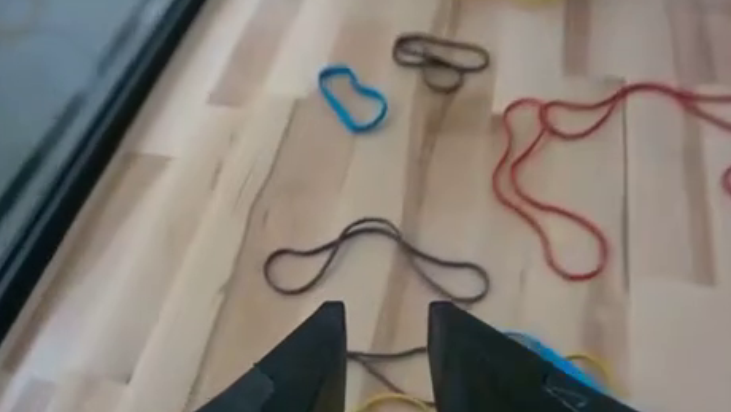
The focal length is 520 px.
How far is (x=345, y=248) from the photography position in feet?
1.046

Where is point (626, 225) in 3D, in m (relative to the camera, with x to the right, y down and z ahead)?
(0.153, 0.011, 0.308)

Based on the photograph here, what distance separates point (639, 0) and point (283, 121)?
291 mm

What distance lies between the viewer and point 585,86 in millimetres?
372

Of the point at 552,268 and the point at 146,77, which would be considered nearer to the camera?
the point at 552,268

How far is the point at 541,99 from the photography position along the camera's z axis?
369 millimetres

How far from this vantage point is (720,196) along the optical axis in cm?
31.1

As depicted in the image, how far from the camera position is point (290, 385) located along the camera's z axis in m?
0.067

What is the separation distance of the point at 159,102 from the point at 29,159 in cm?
150.0

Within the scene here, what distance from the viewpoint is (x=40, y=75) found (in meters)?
1.831

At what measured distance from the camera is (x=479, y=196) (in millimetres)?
330

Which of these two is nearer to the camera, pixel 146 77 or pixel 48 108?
pixel 146 77

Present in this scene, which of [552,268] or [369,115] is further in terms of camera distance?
[369,115]

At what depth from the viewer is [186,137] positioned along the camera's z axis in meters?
0.388

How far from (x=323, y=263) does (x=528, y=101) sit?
0.184 metres

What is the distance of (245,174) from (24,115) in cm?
176.6

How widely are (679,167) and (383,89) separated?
0.663 ft

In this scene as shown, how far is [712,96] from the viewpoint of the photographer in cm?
35.4

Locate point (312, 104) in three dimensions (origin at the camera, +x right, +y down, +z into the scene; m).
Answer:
(-0.041, -0.077, 0.392)

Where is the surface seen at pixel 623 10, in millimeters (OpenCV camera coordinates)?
(198, -150, 411)

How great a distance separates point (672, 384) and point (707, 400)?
0.016 metres

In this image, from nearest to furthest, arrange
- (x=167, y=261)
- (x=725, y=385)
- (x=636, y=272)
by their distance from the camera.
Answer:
(x=725, y=385) < (x=636, y=272) < (x=167, y=261)

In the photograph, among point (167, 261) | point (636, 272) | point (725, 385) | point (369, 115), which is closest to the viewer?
point (725, 385)
